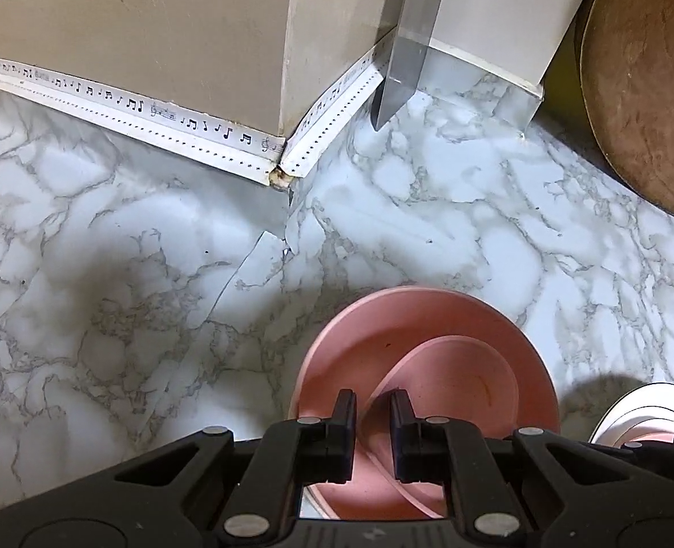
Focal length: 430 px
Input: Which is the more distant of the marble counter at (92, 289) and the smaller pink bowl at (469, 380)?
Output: The marble counter
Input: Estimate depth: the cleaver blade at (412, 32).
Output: Approx. 31.7 centimeters
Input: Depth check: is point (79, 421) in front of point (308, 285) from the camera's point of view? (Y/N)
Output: Y
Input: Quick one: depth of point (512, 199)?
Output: Approx. 35.3 centimeters
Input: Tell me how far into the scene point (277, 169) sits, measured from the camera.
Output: Approx. 25.4 centimeters
